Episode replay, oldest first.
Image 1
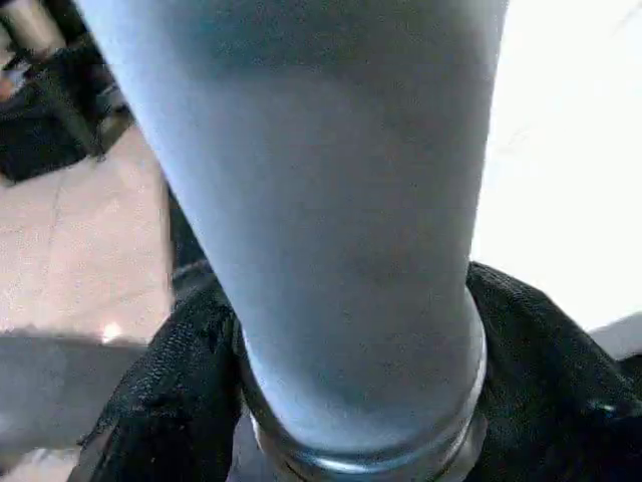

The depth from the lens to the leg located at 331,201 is 0.047 m.
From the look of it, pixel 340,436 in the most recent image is 0.074 m from the camera.
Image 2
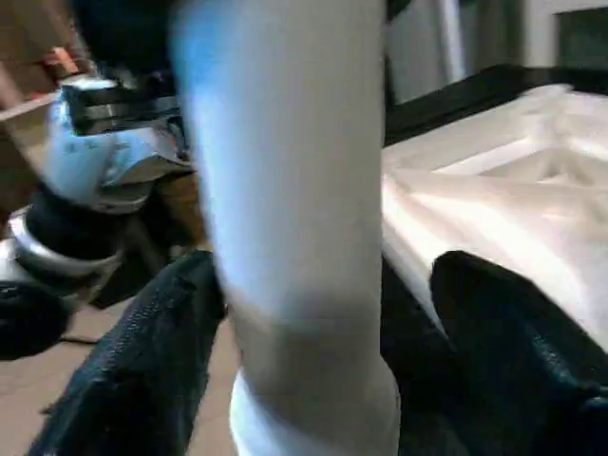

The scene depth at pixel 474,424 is 0.247 m.
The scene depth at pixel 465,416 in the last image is 0.253 m.
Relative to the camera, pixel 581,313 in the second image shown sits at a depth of 0.290 m.
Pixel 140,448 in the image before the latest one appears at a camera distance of 0.055 m.
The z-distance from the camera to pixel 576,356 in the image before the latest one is 0.063 m.
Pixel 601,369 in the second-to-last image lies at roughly 0.061 m from the camera.
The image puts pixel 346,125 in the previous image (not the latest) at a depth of 0.042 m.
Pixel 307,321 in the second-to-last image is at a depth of 0.059 m.
